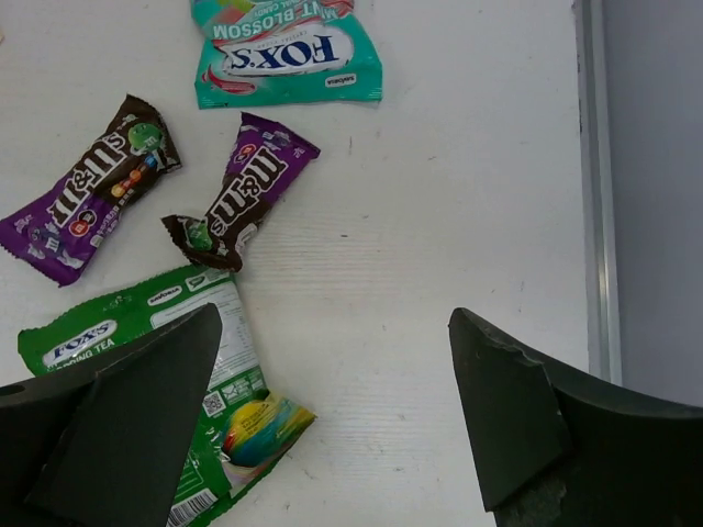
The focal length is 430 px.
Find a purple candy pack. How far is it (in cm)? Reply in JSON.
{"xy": [57, 233], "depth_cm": 27.9}
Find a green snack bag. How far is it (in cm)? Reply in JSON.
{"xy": [247, 427], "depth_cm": 26.0}
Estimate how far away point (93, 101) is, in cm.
31.2
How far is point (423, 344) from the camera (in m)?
0.320
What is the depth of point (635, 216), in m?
0.350
